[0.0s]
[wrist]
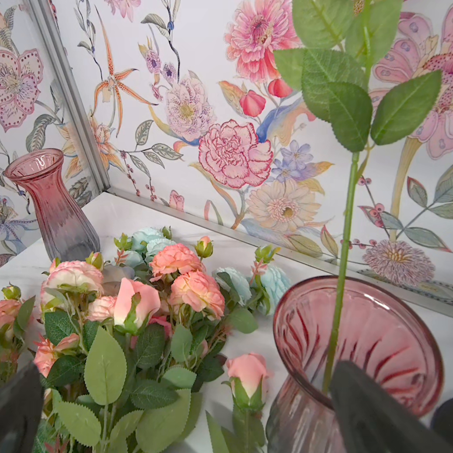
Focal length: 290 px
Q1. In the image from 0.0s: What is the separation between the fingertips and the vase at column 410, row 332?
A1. Approx. 0.182 m

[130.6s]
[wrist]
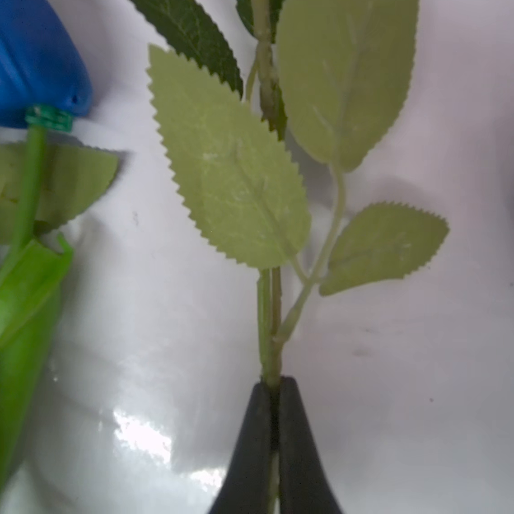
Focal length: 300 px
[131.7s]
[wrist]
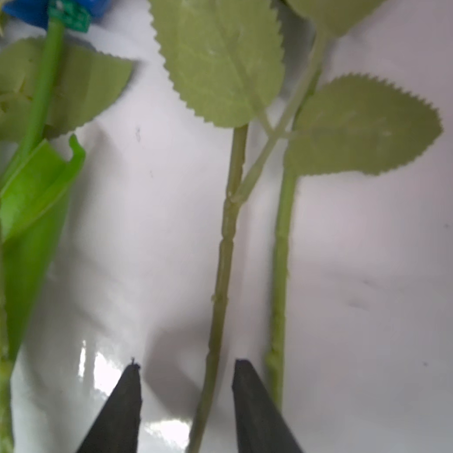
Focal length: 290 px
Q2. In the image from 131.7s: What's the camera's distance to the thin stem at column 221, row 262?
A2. Approx. 0.099 m

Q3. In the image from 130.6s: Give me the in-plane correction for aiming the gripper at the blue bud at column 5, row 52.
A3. Left: 0.067 m, then up: 0.092 m

